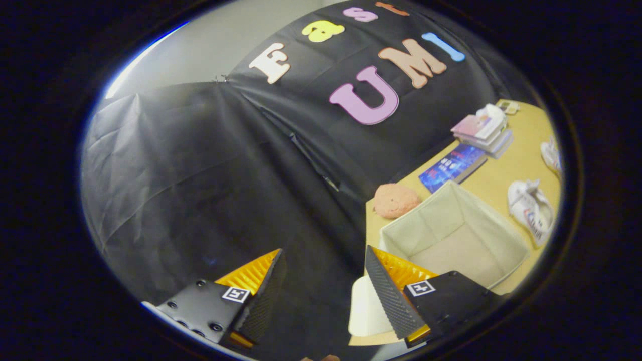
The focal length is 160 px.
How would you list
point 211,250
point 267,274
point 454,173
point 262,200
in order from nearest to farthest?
point 267,274, point 211,250, point 454,173, point 262,200

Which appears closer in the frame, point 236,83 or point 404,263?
point 404,263

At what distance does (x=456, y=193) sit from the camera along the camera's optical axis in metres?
0.28

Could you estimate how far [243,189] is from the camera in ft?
1.82

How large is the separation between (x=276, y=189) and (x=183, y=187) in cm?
37.2

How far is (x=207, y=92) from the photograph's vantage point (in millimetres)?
570

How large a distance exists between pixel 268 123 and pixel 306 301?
96.0 cm

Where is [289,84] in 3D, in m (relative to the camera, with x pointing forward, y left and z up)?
(0.725, 0.194, 0.640)

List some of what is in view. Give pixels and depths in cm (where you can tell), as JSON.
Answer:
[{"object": "table", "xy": [502, 173]}, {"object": "box", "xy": [454, 235], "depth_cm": 30.9}]

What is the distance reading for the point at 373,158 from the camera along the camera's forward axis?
83.9 cm

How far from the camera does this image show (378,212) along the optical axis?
2.058ft

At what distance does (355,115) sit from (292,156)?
39.9 centimetres

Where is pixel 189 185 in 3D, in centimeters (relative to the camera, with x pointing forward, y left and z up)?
(40.1, 44.1, 0.5)

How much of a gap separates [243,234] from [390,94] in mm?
942

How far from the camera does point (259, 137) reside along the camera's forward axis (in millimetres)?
722

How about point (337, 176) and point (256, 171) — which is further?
point (337, 176)

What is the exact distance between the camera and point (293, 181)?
0.77 meters

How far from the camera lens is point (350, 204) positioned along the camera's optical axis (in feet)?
3.08
